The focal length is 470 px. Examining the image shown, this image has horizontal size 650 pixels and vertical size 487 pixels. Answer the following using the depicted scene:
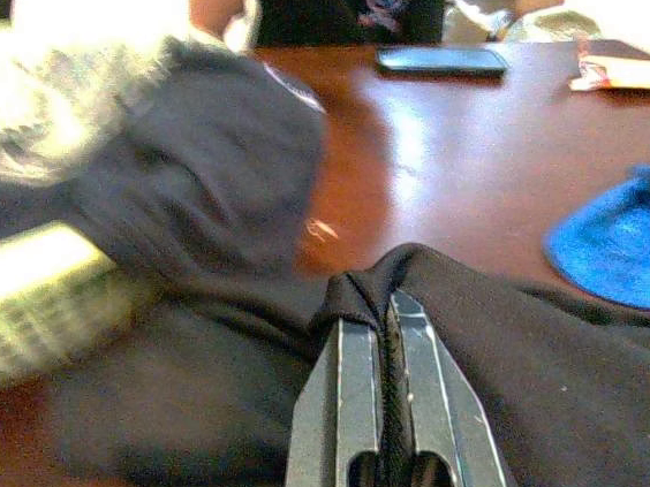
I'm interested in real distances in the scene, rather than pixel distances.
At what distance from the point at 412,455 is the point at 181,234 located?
0.088 meters

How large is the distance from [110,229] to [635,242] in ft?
1.093

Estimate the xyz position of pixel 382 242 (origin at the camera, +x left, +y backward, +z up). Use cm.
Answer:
(-4.2, -34.5, 0.1)

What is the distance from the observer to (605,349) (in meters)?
0.111

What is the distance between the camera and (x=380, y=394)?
0.069 metres

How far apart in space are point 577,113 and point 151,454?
0.571 m

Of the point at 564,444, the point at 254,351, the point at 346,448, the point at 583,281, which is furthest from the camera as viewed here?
the point at 583,281

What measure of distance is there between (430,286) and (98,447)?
0.086m

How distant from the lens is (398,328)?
8.2 cm

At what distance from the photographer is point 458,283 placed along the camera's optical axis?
4.20 inches

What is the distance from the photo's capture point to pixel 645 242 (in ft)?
1.038

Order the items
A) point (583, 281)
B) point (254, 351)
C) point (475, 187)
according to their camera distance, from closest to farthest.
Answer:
point (254, 351), point (583, 281), point (475, 187)

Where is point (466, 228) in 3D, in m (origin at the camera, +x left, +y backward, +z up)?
(-0.109, -0.357, 0.012)

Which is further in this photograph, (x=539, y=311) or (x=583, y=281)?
(x=583, y=281)

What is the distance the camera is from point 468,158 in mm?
447

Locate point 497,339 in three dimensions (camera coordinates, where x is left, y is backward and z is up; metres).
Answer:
(-0.038, -0.102, -0.021)

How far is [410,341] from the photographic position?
7.8cm

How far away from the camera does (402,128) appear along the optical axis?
500 millimetres

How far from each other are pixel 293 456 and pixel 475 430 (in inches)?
0.99

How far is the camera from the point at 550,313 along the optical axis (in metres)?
0.112

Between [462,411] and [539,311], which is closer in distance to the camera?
[462,411]

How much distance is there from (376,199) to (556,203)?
149mm

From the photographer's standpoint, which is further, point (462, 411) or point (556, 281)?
point (556, 281)
